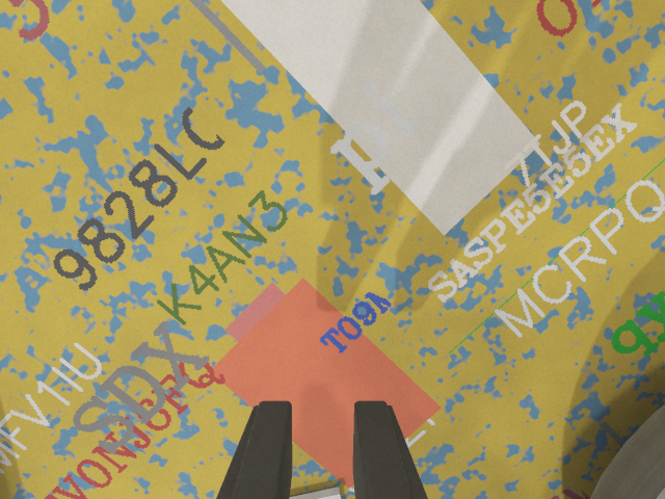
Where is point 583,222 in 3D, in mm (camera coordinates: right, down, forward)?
(79, -8, 119)

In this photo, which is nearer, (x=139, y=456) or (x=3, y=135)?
(x=3, y=135)

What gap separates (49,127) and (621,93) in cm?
16.6

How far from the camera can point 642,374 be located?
130 mm

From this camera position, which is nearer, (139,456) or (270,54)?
(270,54)

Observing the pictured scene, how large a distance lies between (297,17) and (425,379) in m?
0.118

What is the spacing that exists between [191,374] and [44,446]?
0.057 metres

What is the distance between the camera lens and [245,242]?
0.382ft

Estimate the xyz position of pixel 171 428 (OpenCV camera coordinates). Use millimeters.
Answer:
(-54, 61, 128)

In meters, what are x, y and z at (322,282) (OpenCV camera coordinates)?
(-0.003, 0.010, 0.120)

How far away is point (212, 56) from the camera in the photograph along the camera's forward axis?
10.6cm

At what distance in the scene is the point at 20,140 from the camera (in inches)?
4.27

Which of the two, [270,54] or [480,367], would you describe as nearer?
[270,54]

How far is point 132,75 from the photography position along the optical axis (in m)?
0.106

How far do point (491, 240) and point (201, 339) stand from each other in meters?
0.098

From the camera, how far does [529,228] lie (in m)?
0.119

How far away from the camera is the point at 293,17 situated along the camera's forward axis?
10.4cm

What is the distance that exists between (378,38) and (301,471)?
0.142 meters

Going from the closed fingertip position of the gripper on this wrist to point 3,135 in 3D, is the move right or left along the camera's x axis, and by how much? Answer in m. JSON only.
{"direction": "left", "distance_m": 0.091}

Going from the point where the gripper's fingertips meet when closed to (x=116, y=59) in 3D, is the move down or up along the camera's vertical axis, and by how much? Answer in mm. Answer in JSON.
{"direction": "up", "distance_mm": 98}

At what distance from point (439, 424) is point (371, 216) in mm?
76

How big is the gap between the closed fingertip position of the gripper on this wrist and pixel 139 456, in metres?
0.079

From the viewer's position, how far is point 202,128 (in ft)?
0.359

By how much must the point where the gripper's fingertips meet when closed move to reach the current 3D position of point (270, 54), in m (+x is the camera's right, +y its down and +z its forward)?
(-0.015, -0.100, 0.015)

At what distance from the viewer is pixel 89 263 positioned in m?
0.116
